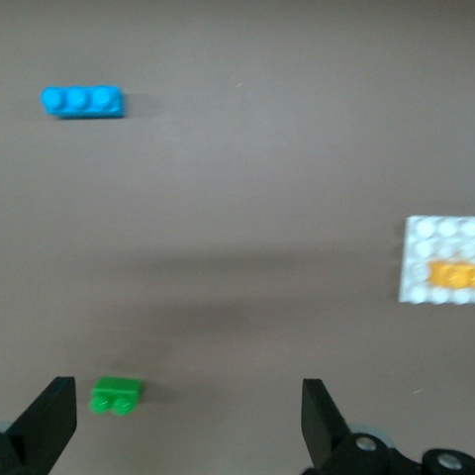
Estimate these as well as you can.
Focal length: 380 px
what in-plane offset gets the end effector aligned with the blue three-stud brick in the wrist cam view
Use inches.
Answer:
left by 6.7 inches, up by 8.4 inches
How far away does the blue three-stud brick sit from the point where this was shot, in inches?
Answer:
19.3 inches
